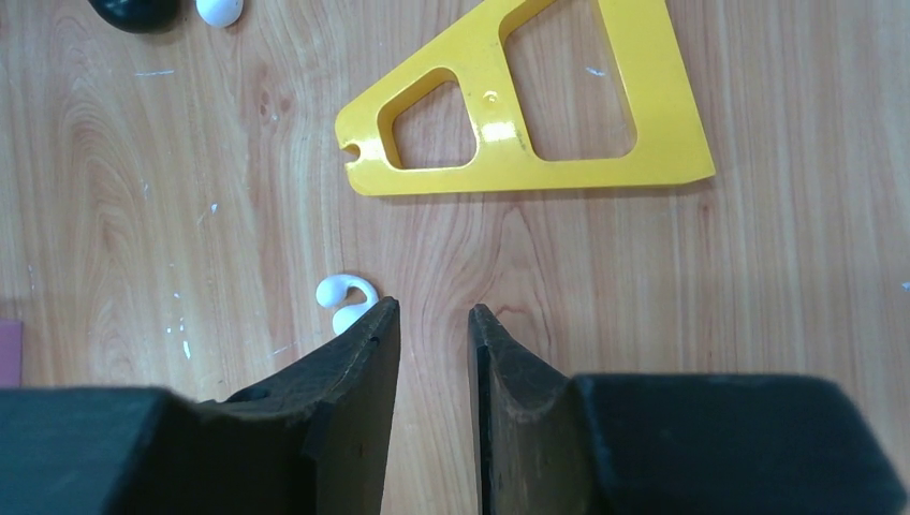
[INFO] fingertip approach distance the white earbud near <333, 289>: 0.029 m
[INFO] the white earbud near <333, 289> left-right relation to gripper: left
